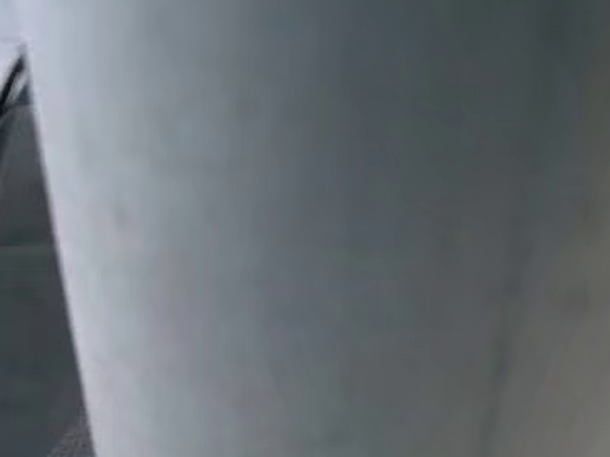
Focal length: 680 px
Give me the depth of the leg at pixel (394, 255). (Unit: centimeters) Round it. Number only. 5
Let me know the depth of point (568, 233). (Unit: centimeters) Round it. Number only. 5
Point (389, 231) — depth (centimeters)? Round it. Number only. 5
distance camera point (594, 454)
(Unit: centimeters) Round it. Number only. 5
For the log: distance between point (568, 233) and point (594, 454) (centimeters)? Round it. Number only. 2
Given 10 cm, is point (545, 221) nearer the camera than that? yep
